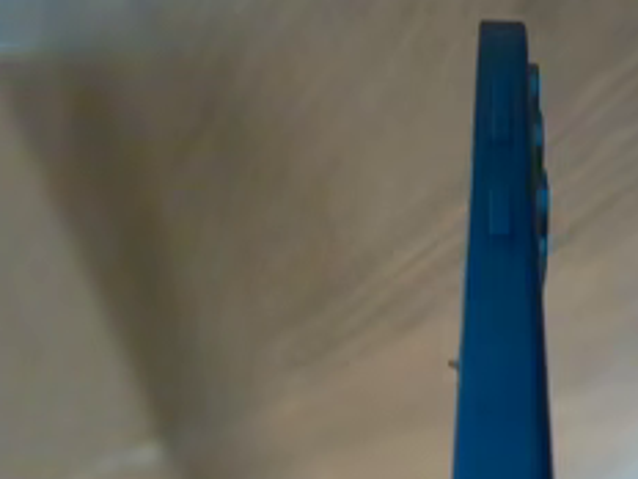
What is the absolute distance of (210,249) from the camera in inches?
24.36

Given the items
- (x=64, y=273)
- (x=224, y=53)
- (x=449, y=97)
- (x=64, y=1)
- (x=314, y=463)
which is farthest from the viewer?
(x=64, y=273)

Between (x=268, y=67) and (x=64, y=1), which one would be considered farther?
(x=64, y=1)

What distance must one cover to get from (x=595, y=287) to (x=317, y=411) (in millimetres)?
282

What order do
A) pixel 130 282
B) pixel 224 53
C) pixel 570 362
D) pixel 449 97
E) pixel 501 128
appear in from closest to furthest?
pixel 501 128, pixel 570 362, pixel 449 97, pixel 224 53, pixel 130 282

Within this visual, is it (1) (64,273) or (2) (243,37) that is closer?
(2) (243,37)

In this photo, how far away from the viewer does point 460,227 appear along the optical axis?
359 mm

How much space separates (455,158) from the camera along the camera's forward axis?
1.147 ft

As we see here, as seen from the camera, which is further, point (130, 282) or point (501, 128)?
point (130, 282)

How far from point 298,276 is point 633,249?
26.0 centimetres

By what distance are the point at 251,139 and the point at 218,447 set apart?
33.1cm

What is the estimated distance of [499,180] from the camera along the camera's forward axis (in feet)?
0.37

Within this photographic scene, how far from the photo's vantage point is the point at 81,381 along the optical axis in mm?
900

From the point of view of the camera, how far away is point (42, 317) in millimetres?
910

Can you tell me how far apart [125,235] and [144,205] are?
80mm

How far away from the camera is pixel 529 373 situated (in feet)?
0.28

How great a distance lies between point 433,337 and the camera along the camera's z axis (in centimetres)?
40.4

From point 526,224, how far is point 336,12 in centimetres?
30.5

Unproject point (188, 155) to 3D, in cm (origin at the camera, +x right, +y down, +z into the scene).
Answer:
(-7.7, -5.1, 59.9)

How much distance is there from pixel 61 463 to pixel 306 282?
0.47 metres

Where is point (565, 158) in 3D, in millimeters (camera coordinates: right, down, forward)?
(83, -28, 295)

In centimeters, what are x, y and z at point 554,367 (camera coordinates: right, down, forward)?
(9.0, 4.9, 33.1)

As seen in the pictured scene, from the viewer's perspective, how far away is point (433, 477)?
44.6 cm
